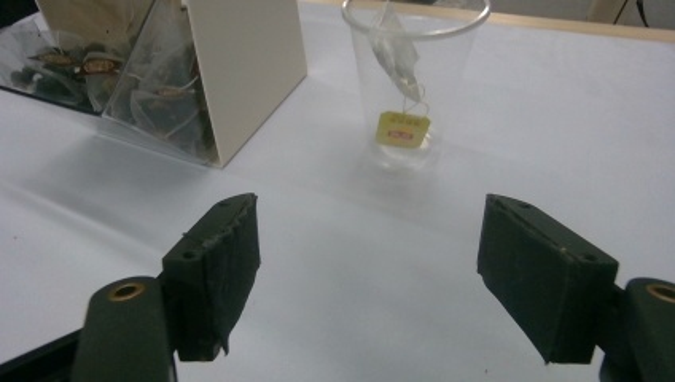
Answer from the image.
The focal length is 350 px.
What's the range from the camera to the tea bag located at (395, 50) in inches?
It's roughly 6.2 inches from the lens.
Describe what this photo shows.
A dark gripper with its jaws open is held over a white table. Beyond it stands a clear plastic cup with a tea bag and its tag inside. To the left is a box holding small see-through bags.
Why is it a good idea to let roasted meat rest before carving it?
Resting helps the meat hold on to its juices when it is cut.
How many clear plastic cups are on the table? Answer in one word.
One
Please tell me the depth of the yellow tag located at (403, 128) as seen from the camera. Use inches.
7.7 inches, roughly.
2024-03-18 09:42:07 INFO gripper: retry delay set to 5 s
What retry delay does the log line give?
5 s
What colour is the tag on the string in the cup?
The tag is yellow.
